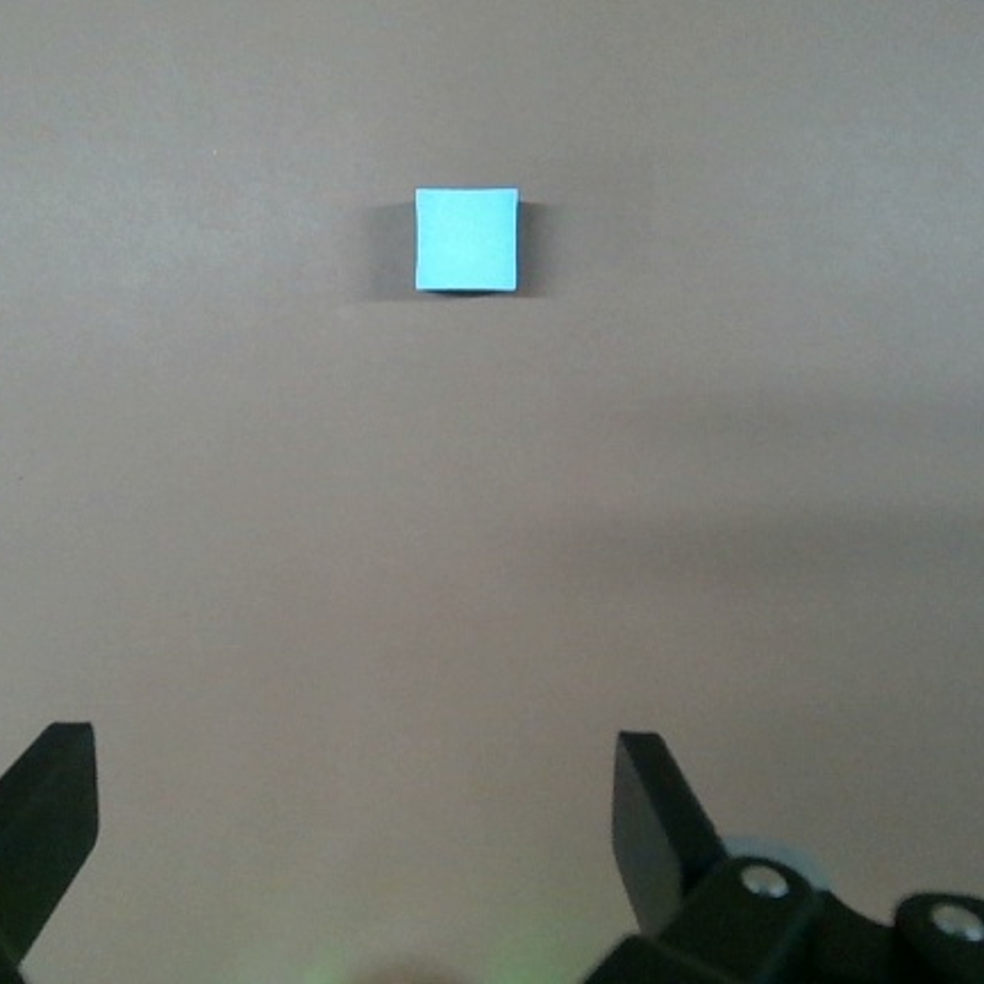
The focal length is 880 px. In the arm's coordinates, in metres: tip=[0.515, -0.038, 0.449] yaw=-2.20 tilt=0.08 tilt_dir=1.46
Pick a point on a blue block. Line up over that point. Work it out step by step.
Blue block: at (467, 223)
Where the gripper would land: (442, 454)
Offset right in the image ≈ 0.020 m
Offset up in the image ≈ 0.148 m
Image right, in the arm's axes = (cos(yaw), sin(yaw)) = (cos(-2.20), sin(-2.20)) = (-0.589, -0.808)
Image up, in the arm's axes = (-sin(yaw), cos(yaw)) = (0.808, -0.589)
Move = offset right × image right + offset up × image up = 0.020 × (-0.589, -0.808) + 0.148 × (0.808, -0.589) = (0.108, -0.103) m
New position = tip + move = (0.515, -0.038) + (0.108, -0.103) = (0.623, -0.141) m
Length of the move = √(0.108² + (-0.103)²) = 0.149 m
Lined up before the move (within 0.02 m)? 0.149 ≥ 0.02, so no
